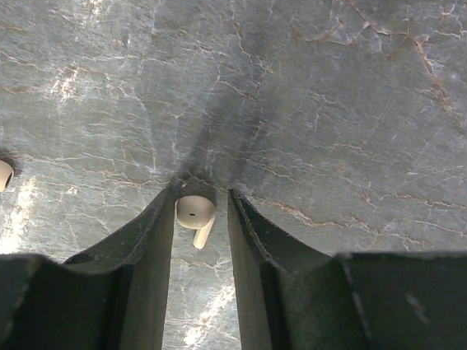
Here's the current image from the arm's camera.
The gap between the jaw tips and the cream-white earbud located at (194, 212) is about 0.3 inches.
